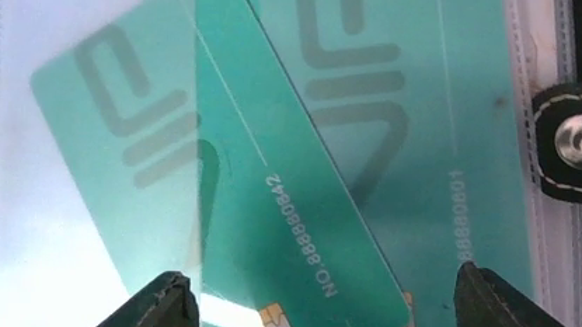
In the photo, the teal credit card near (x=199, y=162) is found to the left of the gripper.
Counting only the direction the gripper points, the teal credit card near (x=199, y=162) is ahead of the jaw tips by 2.9 centimeters.
